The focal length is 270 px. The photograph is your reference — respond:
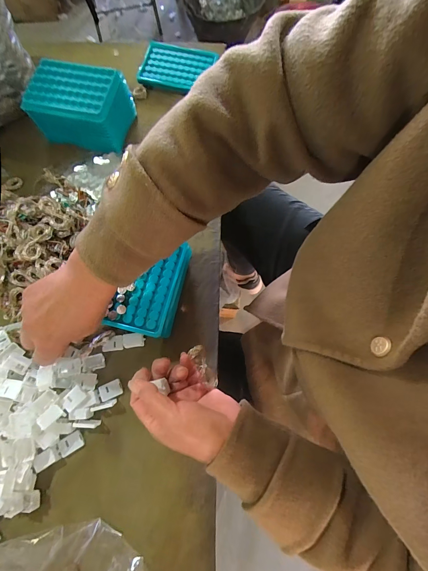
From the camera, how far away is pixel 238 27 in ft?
4.675

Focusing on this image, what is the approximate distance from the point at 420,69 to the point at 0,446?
1.558 ft

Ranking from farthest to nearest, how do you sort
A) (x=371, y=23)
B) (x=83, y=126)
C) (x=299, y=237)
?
1. (x=299, y=237)
2. (x=83, y=126)
3. (x=371, y=23)

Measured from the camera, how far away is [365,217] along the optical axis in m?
0.181

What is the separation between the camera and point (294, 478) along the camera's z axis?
232 millimetres

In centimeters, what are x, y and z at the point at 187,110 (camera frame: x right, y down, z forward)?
(-2.0, -13.1, 20.5)

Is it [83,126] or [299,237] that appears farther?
[299,237]

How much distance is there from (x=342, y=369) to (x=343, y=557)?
0.481 ft

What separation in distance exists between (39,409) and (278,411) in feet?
1.165

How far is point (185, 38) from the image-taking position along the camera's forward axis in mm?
1604

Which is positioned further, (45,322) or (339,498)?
(45,322)

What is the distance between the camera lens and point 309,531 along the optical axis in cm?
22.5

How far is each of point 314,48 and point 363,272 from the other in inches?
5.74

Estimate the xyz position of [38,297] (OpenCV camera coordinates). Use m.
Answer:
(-0.177, 0.012, 0.277)

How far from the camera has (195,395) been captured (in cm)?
30.3

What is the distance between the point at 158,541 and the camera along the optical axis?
29.5 centimetres

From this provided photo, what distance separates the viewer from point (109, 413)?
1.114 feet

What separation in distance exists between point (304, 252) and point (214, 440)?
192mm

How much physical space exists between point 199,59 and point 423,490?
639 mm

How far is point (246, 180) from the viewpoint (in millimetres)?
252

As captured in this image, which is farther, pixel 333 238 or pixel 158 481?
pixel 158 481

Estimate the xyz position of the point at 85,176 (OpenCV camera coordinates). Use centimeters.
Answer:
(-20.2, -17.2, 43.1)

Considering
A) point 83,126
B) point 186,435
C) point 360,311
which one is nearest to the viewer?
point 360,311
